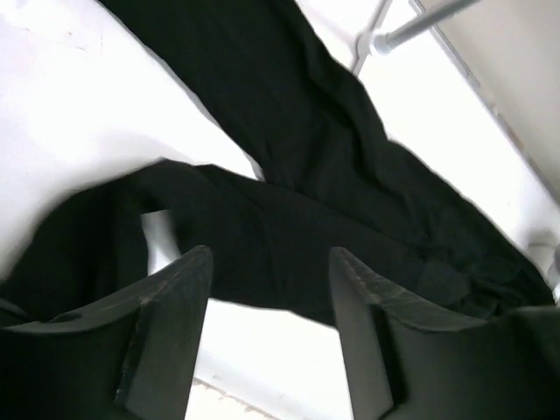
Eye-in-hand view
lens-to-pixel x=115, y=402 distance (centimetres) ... 7.0
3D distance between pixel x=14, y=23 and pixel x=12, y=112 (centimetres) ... 9.0
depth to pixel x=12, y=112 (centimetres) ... 34.2
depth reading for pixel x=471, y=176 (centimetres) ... 67.6
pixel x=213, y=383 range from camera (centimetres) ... 43.0
